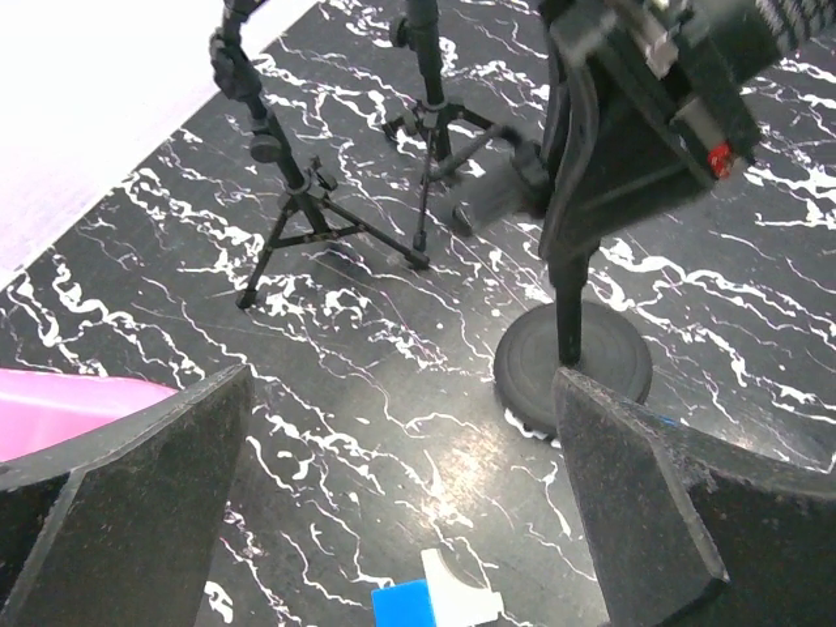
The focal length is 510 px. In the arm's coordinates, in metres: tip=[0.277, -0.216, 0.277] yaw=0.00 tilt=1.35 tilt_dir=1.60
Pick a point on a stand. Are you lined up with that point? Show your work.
Stand: pixel (610, 353)
Going straight down, the gripper lands at: (458, 502)
Gap right in the image ≈ 0.120 m
Gap up in the image ≈ 0.098 m
Image right, in the arm's axes = (cos(yaw), sin(yaw)) = (cos(0.00), sin(0.00)) = (1.000, 0.000)
Image up, in the arm's axes = (-sin(yaw), cos(yaw)) = (0.000, 1.000)
Move = gap right * image right + gap up * image up = 0.120 * (1.000, 0.000) + 0.098 * (0.000, 1.000) = (0.120, 0.098) m
Target = tip + move = (0.277, -0.216) + (0.120, 0.098) = (0.397, -0.118) m
Distance to move = sqrt(0.120^2 + 0.098^2) = 0.155 m
Lined up (within 0.02 m)? 0.155 >= 0.02, so no
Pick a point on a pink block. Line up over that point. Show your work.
Pink block: pixel (47, 408)
Going straight down, the gripper lands at: (458, 502)
Gap right in the image ≈ -0.212 m
Gap up in the image ≈ 0.030 m
Image right, in the arm's axes = (cos(yaw), sin(yaw)) = (cos(0.00), sin(0.00)) = (1.000, 0.000)
Image up, in the arm's axes = (-sin(yaw), cos(yaw)) = (0.000, 1.000)
Move = gap right * image right + gap up * image up = -0.212 * (1.000, 0.000) + 0.030 * (0.000, 1.000) = (-0.212, 0.030) m
Target = tip + move = (0.277, -0.216) + (-0.212, 0.030) = (0.065, -0.186) m
Distance to move = sqrt((-0.212)^2 + 0.030^2) = 0.214 m
Lined up already (within 0.02 m)? 0.214 >= 0.02, so no
